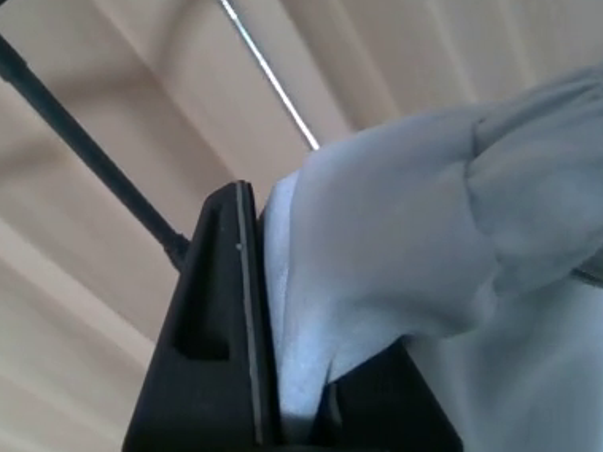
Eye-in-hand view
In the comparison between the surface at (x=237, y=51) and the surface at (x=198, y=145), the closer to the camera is the surface at (x=237, y=51).
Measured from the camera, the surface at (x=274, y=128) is 25.4 in away.
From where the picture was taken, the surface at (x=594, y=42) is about 27.0 in away.
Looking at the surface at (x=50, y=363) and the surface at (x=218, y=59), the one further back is the surface at (x=50, y=363).
